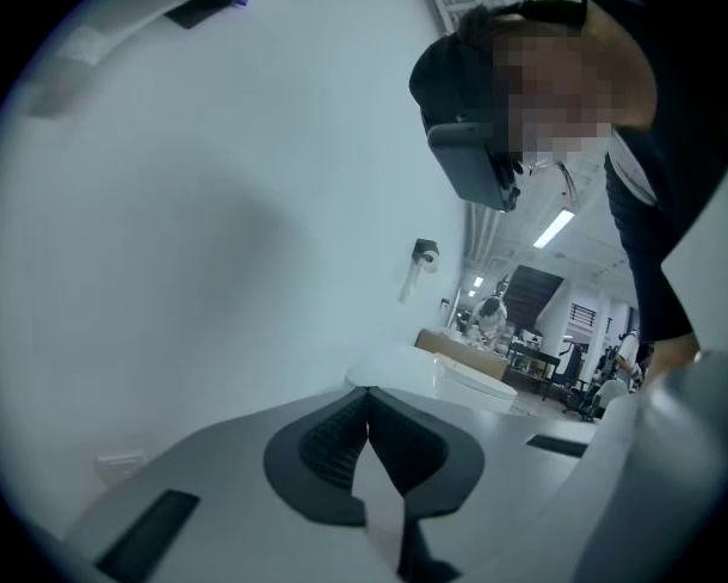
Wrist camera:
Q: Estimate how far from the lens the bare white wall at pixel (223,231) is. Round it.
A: 20 centimeters.
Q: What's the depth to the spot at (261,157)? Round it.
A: 21 centimeters.
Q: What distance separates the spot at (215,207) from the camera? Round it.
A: 18 centimeters.
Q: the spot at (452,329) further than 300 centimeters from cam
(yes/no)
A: No.
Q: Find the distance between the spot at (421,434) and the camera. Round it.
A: 6 centimeters.
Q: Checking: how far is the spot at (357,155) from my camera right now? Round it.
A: 37 centimeters.
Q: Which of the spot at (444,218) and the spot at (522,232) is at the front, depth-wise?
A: The spot at (444,218).
